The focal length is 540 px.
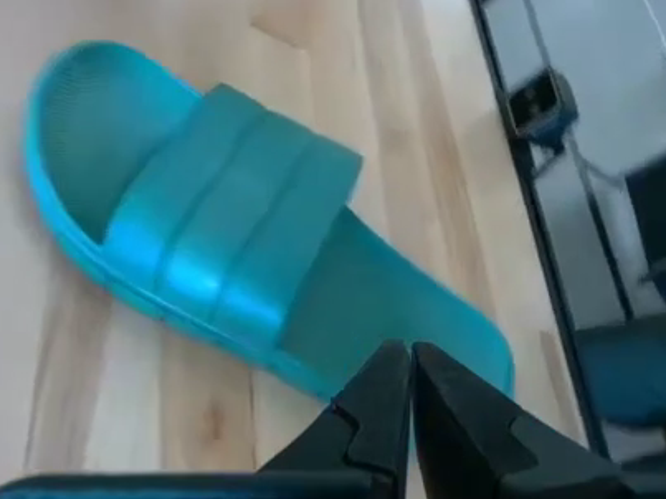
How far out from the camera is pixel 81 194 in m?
0.214

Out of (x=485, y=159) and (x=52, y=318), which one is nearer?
(x=52, y=318)

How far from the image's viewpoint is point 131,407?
0.201 meters

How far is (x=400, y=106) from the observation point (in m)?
0.337

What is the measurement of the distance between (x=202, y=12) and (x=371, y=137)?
11.0 cm

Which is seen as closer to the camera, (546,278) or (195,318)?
(195,318)

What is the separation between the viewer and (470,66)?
15.52 inches

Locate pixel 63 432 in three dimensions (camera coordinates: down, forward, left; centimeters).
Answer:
(6.4, 18.8, 9.3)

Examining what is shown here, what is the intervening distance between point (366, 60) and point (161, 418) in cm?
24.0

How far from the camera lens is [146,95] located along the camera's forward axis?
243 mm

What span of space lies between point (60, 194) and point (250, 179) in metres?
0.072

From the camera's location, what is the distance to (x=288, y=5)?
0.316m

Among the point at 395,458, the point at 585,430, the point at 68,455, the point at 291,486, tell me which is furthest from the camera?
the point at 585,430

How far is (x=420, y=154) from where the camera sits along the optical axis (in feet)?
1.084

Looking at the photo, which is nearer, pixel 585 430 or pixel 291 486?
pixel 291 486

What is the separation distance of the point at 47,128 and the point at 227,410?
0.129m

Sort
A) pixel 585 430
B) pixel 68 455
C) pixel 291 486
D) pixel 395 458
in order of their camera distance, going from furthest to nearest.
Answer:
pixel 585 430
pixel 68 455
pixel 395 458
pixel 291 486

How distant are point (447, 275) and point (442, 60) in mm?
165

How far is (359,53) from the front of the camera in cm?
33.3

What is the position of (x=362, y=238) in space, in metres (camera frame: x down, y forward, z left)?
(-0.005, 0.281, -0.016)

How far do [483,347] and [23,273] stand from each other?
0.225 meters

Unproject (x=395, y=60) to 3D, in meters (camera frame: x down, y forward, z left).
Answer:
(-0.123, 0.350, -0.041)

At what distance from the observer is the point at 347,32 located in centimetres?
33.5
